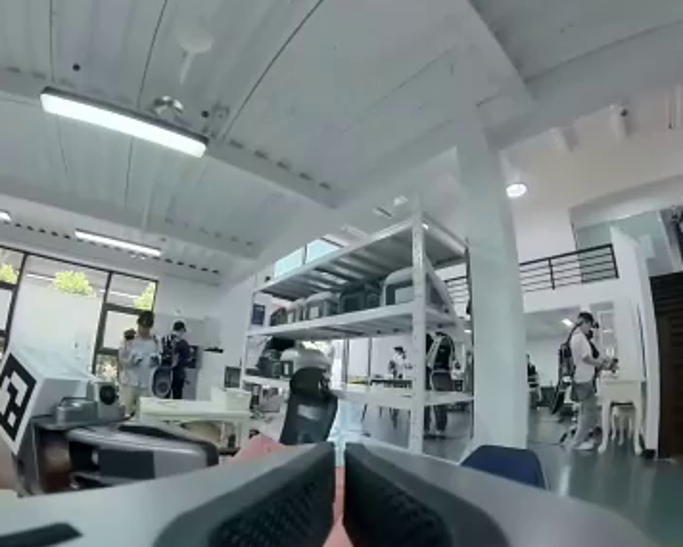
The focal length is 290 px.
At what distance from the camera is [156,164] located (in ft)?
8.379

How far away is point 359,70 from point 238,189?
1.842 meters

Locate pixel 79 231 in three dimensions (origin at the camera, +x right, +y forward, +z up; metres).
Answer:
(-3.470, 3.110, 0.645)

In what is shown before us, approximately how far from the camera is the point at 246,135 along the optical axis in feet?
7.432

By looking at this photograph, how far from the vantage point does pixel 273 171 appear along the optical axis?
101.78 inches

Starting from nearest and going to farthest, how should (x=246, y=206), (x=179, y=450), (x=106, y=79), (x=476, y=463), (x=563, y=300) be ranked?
(x=179, y=450) < (x=476, y=463) < (x=106, y=79) < (x=246, y=206) < (x=563, y=300)

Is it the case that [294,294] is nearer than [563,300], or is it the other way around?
[294,294]

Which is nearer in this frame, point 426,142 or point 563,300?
point 426,142

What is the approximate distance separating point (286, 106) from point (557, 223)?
21.791 ft

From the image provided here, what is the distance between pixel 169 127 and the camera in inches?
66.92

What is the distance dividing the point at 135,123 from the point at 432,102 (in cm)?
199.3

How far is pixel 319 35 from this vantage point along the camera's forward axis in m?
1.462

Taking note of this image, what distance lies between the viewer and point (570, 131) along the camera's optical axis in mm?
4674

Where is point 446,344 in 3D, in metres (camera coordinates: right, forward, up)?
(1.383, 3.624, -0.920)

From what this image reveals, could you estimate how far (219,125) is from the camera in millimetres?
2137

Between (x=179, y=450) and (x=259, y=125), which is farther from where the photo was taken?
(x=259, y=125)

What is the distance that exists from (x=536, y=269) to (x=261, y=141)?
655.8cm

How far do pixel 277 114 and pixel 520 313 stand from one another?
2133mm

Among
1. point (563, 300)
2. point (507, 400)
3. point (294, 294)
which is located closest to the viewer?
point (507, 400)

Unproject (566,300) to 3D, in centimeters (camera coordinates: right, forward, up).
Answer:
(487.0, 534.4, -48.1)

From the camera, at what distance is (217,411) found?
6.391ft

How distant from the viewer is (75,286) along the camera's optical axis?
4.046 meters

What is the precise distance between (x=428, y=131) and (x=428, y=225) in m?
1.125
